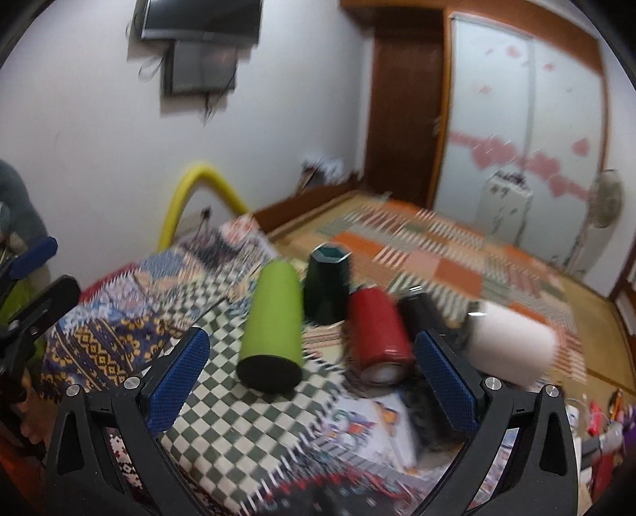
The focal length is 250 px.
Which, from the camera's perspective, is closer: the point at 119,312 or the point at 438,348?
the point at 438,348

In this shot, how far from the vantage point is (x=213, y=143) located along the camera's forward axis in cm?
116.9

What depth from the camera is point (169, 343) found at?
0.777 ft

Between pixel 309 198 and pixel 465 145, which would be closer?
pixel 309 198

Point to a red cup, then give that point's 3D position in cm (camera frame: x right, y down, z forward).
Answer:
(378, 337), at (6.6, 7.4, 22.9)

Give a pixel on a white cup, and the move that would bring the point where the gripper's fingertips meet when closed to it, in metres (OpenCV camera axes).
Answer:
(513, 343), offset (0.223, 0.053, 0.063)

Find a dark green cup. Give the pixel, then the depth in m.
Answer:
[328,288], 0.301 m

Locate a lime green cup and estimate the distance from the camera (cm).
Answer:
[272,330], 22.3 cm

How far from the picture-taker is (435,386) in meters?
0.080

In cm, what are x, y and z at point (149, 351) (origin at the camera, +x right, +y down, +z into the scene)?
(-19.8, 10.8, 23.9)

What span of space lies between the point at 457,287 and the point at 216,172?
1315 mm

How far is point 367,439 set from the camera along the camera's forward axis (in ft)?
0.601

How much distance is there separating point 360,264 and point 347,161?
213.2cm

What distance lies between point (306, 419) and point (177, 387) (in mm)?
172

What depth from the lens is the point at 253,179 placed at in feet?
5.053

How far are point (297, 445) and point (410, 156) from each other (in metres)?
2.755

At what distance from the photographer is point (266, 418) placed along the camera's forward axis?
0.200 m

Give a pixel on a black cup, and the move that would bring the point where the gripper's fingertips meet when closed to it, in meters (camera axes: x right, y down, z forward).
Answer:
[421, 312], offset (0.126, 0.019, 0.129)

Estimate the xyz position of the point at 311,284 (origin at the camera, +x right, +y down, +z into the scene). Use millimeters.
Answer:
(0, 26, 311)

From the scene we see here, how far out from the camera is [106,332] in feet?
0.705

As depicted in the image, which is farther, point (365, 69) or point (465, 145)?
point (365, 69)

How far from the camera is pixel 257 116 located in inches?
52.60
